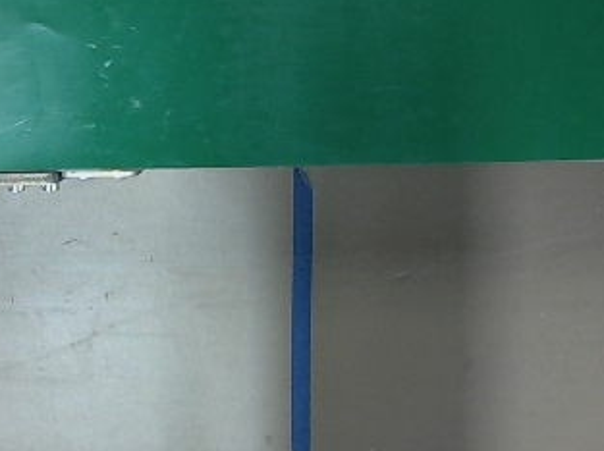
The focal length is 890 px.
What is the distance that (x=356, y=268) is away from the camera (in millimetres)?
468

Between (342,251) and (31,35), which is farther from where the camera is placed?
(342,251)

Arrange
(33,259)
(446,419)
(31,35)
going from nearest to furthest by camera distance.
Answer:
(31,35) → (33,259) → (446,419)

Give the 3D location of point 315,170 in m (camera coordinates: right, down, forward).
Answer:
(0.007, -0.028, 0.457)

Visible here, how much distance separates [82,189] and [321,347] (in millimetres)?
150

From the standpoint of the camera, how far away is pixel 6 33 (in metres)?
0.367

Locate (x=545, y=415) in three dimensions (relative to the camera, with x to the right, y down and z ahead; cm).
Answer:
(12.9, 10.1, 49.0)

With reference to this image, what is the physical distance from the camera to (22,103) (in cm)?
37.3

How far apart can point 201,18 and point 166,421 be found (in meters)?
0.223

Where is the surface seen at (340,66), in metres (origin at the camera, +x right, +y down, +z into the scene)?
(0.016, -0.067, 0.377)

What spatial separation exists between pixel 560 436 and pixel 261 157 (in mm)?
238

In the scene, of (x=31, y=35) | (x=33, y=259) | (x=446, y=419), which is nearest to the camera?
(x=31, y=35)

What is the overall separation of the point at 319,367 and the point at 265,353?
0.029 m

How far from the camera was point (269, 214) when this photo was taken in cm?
46.0

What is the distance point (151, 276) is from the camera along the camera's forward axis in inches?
18.25

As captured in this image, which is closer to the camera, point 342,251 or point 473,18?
point 473,18

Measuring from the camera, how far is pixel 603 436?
1.621 feet

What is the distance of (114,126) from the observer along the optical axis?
377mm

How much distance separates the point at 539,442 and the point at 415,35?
0.241 meters

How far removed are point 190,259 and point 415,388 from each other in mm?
138

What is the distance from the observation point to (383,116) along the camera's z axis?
382 mm

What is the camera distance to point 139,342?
47.1 cm
